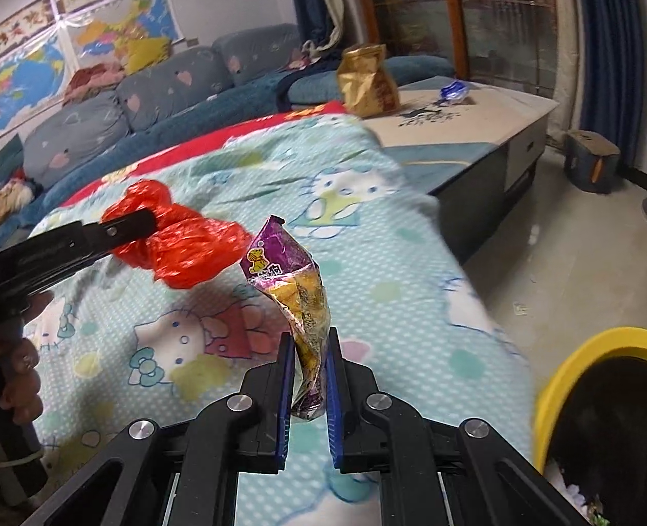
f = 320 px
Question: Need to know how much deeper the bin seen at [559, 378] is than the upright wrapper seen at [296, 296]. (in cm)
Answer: Roughly 5.3 cm farther from the camera.

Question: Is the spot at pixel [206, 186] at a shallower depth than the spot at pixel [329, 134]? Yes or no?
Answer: Yes

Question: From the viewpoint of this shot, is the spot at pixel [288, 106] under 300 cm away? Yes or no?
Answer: Yes

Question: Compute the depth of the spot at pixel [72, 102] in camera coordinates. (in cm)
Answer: That's 171.3 cm.

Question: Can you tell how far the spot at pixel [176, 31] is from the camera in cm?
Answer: 209.9 cm, roughly.

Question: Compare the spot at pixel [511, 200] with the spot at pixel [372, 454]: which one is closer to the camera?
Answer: The spot at pixel [372, 454].

